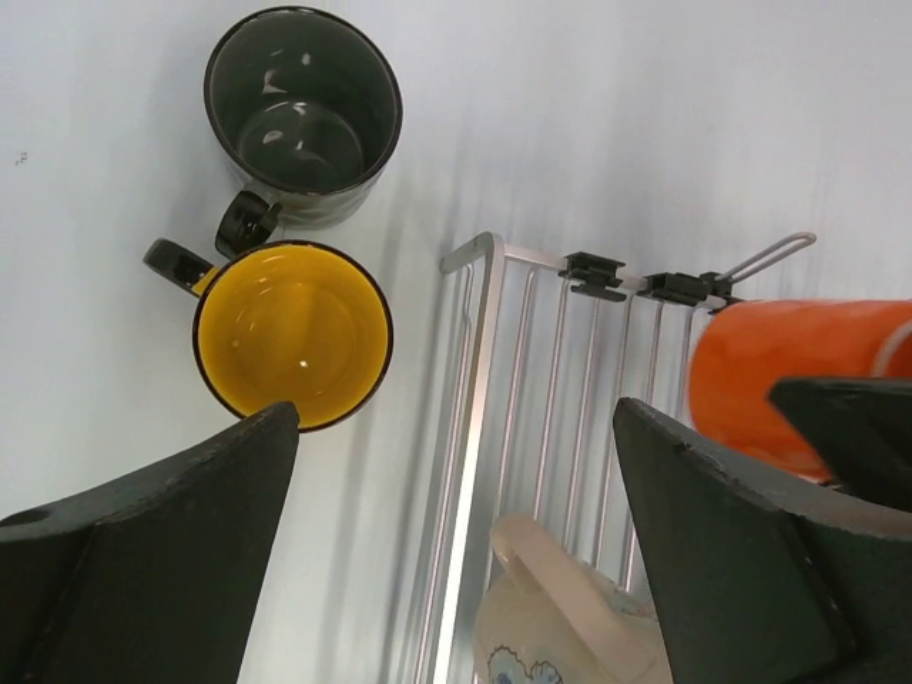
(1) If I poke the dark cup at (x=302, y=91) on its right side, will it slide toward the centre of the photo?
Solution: no
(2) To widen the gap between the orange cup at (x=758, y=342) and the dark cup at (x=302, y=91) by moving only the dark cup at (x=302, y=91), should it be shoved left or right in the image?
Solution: left
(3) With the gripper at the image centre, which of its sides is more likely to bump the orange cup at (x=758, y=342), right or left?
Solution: right
